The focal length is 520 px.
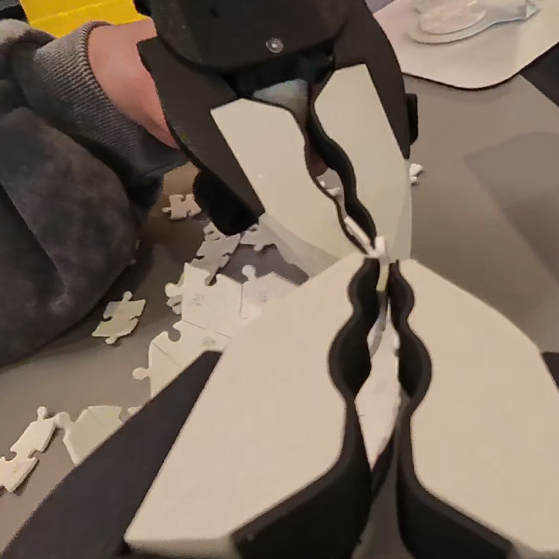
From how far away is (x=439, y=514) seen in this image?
63 mm

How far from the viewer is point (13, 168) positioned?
0.316 m

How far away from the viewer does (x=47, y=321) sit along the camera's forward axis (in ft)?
1.125

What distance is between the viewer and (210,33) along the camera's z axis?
7.76 inches

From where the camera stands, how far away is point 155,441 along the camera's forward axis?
8.0 centimetres

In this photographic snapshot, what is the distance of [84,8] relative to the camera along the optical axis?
64.0cm

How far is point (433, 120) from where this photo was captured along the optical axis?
379 millimetres

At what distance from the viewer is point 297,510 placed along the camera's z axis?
0.217 ft
